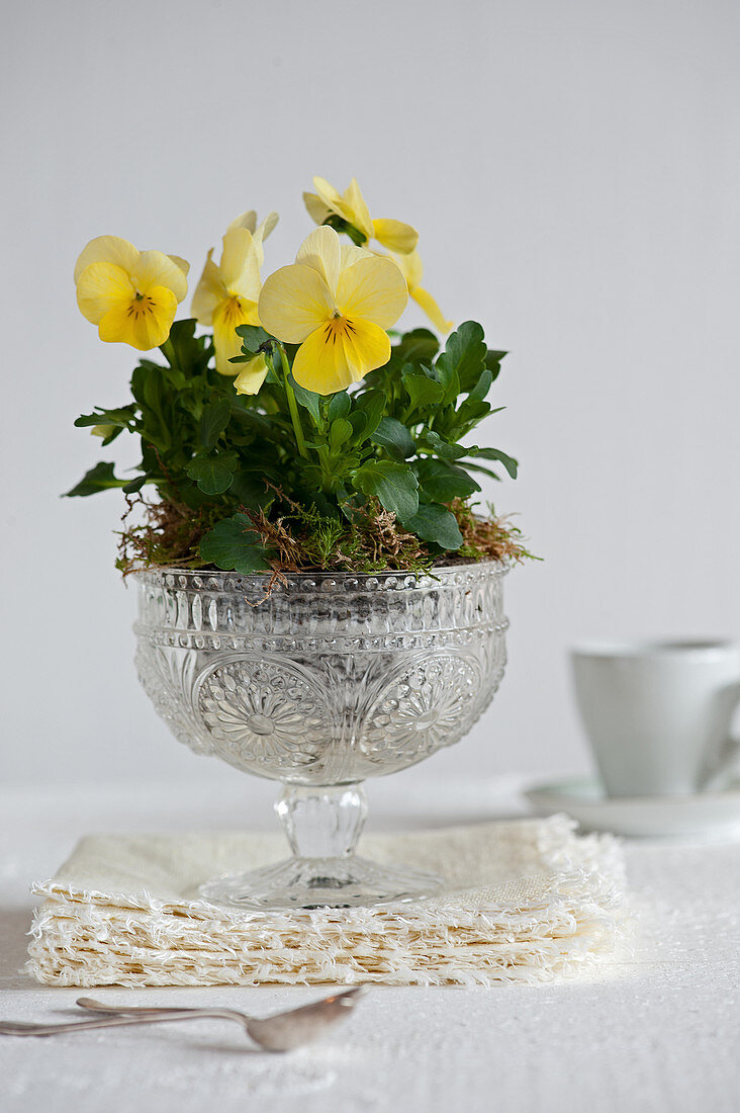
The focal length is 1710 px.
Straight-line distance, the glass pedestal base at (320, 859) to the pansy plant at (291, 402): 16 cm.
Straight-line distance, the stacked napkin at (423, 941) to the glass footed bowl at (320, 701): 8 cm.
Straight-line distance, the moss at (310, 536) to the spot at pixel (324, 688): 5 cm.
Straight-line distance, the spot at pixel (159, 590) to the green foliage at (308, 446): 7 cm.
Straight-line distance, the spot at pixel (210, 712) to the spot at pixel (333, 464): 9 cm.
In camera coordinates, the pansy plant at (291, 402) has a depth of 52 cm.
Along the camera's viewing axis, the stacked napkin at (423, 941) is 52 cm out.
The glass footed bowl at (320, 701) sits 53 cm from the camera.
